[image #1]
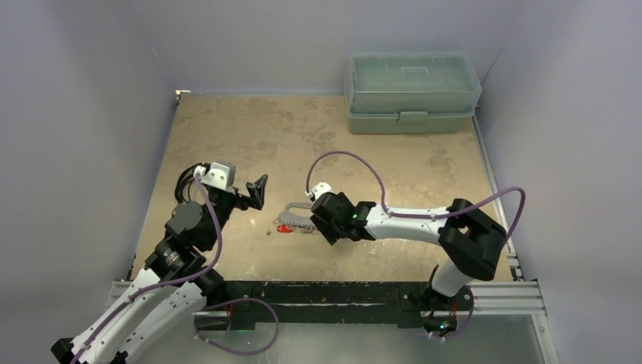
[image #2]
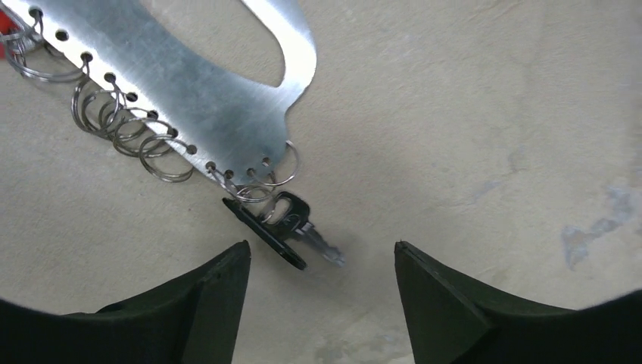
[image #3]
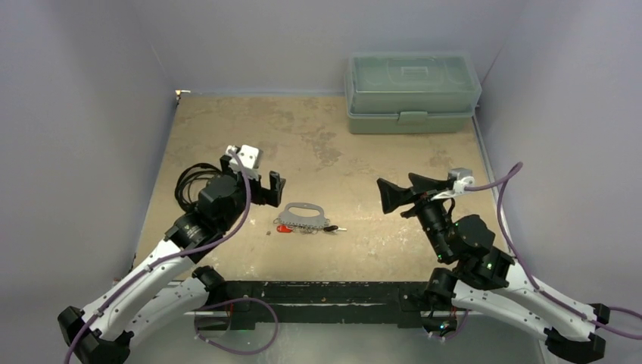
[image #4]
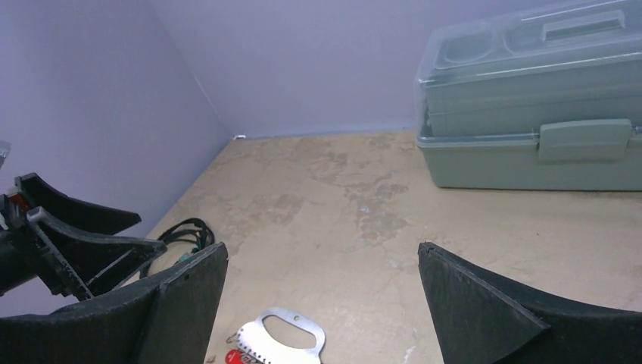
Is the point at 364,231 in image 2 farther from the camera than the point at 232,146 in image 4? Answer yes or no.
No.
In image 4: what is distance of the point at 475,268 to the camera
0.107 metres.
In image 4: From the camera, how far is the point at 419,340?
0.411 metres.
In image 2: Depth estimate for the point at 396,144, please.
0.168 metres.
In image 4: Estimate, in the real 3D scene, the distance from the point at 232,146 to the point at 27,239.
0.747 metres.
